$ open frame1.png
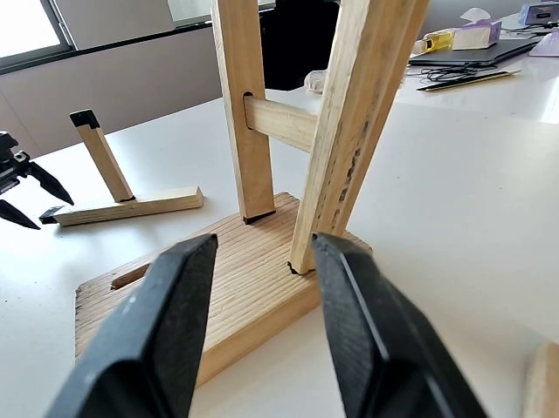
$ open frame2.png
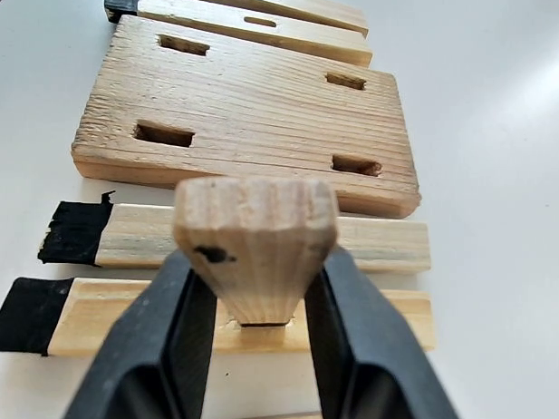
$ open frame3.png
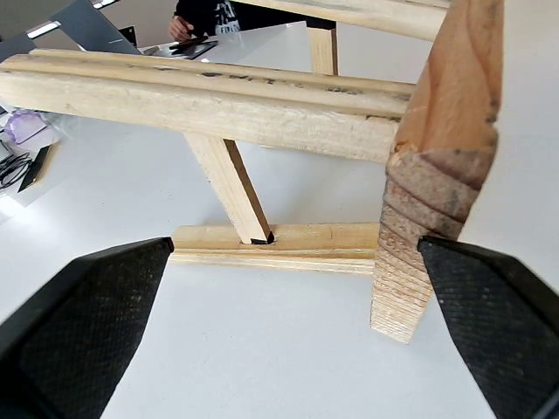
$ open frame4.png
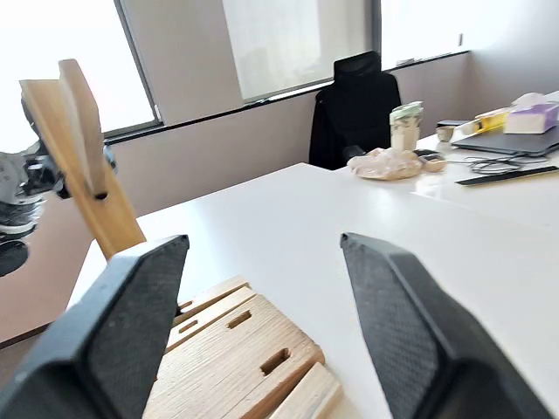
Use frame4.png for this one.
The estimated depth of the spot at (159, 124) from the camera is 1334 mm.
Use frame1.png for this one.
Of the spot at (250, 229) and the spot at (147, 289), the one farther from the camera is the spot at (250, 229).
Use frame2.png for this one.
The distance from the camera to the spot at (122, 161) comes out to 145 mm.
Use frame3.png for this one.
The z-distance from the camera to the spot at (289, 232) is 224 mm.
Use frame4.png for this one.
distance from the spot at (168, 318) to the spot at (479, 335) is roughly 80 mm
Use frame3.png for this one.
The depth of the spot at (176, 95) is 112 mm.
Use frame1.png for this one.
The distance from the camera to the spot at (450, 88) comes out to 564 mm.
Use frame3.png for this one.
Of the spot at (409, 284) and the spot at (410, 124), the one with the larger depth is the spot at (409, 284).
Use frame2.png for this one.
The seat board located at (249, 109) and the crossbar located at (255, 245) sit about 143 mm from each other.
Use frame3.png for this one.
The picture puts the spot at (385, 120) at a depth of 88 mm.
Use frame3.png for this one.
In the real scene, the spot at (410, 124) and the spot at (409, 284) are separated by 72 mm, point to point.
